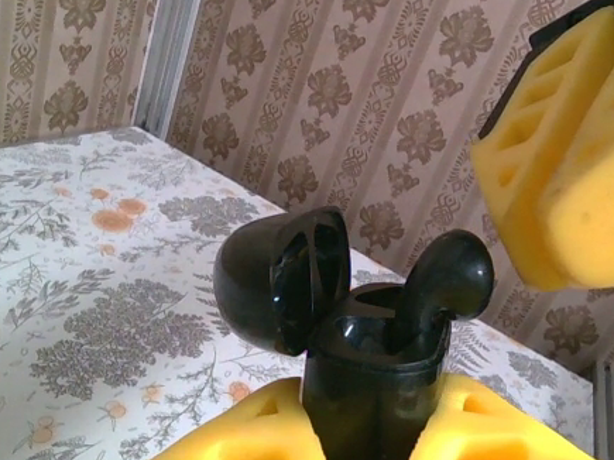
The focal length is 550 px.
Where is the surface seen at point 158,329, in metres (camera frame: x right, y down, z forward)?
(-0.124, 0.084, 0.478)

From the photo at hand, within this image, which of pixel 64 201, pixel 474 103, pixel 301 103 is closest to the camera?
pixel 64 201

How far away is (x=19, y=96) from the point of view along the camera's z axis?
680mm

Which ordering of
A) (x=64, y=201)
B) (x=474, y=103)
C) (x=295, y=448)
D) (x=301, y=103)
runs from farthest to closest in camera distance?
(x=301, y=103), (x=474, y=103), (x=64, y=201), (x=295, y=448)

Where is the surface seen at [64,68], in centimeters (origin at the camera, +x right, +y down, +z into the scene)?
(-30.5, -20.4, 71.3)

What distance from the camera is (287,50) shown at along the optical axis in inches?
29.64

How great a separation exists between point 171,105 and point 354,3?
0.34 m

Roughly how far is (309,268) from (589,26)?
8.2 cm

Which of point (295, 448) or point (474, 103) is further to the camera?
point (474, 103)

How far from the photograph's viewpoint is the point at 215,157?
0.86m

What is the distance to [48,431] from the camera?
0.37 meters

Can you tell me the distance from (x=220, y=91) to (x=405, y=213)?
0.33 metres

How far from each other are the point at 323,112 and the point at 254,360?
0.39 metres

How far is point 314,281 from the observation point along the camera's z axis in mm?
91

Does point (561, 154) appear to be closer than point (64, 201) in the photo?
Yes

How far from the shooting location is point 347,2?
2.279 ft

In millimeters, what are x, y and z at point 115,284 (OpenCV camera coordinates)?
(-171, 48, 510)

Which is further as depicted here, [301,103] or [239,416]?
[301,103]

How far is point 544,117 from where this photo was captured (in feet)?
0.33

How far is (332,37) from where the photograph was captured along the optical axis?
718 mm

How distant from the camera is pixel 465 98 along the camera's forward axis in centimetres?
65.9

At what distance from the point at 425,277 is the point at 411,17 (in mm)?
646

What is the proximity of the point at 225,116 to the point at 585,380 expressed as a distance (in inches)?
23.80
